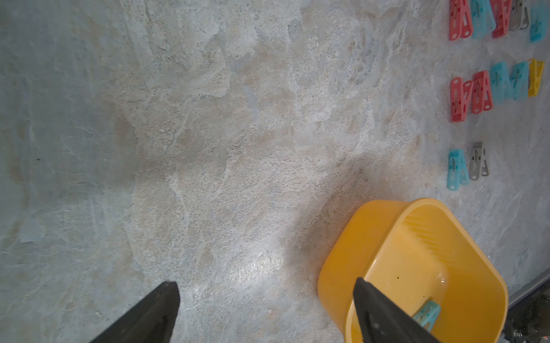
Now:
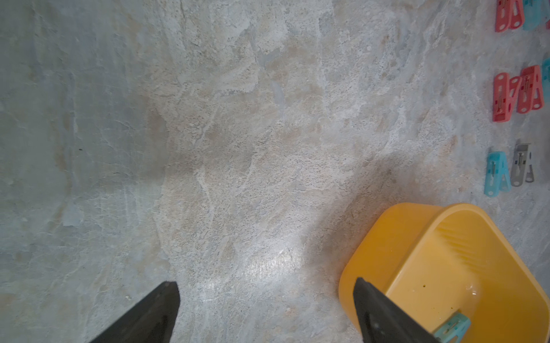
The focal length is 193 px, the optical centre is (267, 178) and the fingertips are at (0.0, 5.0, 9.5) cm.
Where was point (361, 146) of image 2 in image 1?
[334, 147]
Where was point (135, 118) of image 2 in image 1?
[100, 124]
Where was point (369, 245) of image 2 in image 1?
[344, 242]
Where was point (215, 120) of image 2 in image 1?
[187, 125]
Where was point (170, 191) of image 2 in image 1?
[141, 199]
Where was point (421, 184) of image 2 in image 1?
[391, 181]
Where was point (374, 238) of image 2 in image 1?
[349, 235]
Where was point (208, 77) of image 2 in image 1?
[178, 82]
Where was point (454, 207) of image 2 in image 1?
[417, 202]
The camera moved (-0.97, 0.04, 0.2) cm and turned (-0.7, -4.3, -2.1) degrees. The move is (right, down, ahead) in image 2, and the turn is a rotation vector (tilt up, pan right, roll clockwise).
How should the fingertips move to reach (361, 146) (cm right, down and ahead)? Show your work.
In image 1: (334, 147)
Lens distortion: small
Corrected for the turn = (334, 147) rotated by (0.7, 4.3, 2.1) degrees = (352, 146)
Disparity in x = 352 - 361 = -9 px, too small to triangulate
Depth ≈ 20.9 cm
Right of the camera = (x - centre x) × depth / focal length = (361 - 267) × 20.9 / 193 = 10.2 cm
Down from the camera = (y - centre y) × depth / focal length = (146 - 178) × 20.9 / 193 = -3.5 cm
Offset = (right, down, depth) - fingertips = (10.2, -3.5, 20.9) - (0.0, 5.0, 9.5) = (10.2, -8.5, 11.4) cm
Would closing now pinch that exact spot? no
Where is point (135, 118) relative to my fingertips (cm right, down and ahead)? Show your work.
In image 1: (100, 124)
Lens distortion: small
Corrected for the turn = (100, 124) rotated by (0.7, 4.3, 2.1) degrees = (125, 119)
Disparity in x = 125 - 135 = -10 px
Pixels from centre = 125 - 267 = -142 px
Depth = (focal length × move right - pixels from centre × move ahead) / disparity = (193 × (-0.97) - (-142) × 0.2) / (-10) = (-187.21 - (-28.4)) / (-10) = -158.81 / (-10) = 15.9 cm
Right of the camera ≈ -10.9 cm
Down from the camera ≈ -4.7 cm
Offset = (right, down, depth) - fingertips = (-10.9, -4.7, 15.9) - (0.0, 5.0, 9.5) = (-10.9, -9.7, 6.4) cm
Would closing now pinch that exact spot? no
